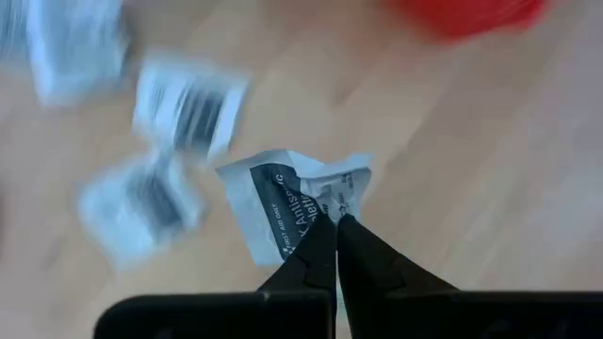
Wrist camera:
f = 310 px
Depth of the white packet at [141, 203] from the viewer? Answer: 165 millimetres
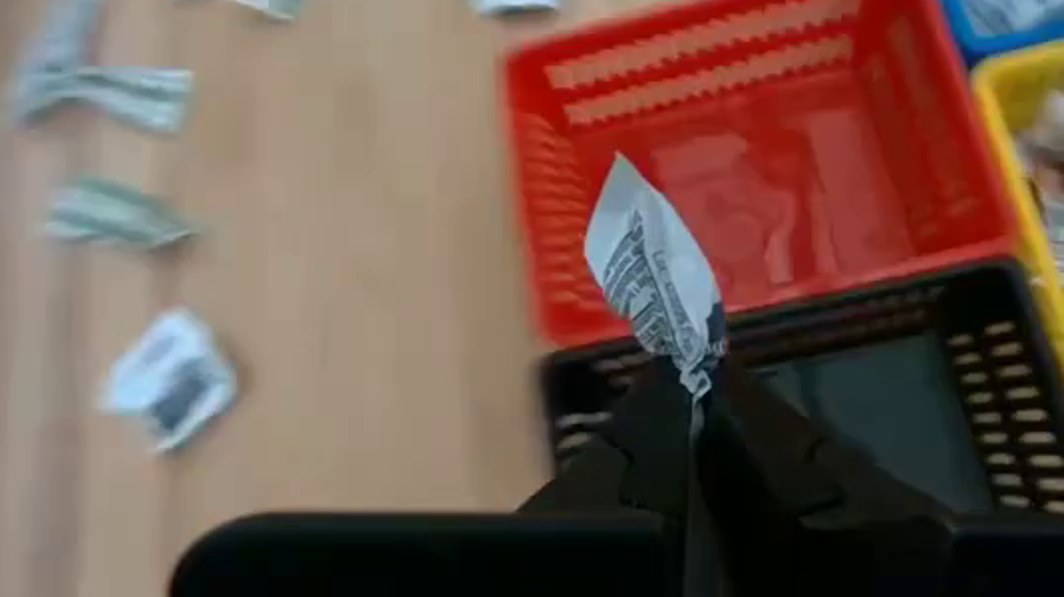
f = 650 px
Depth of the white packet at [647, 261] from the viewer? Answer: 99 millimetres
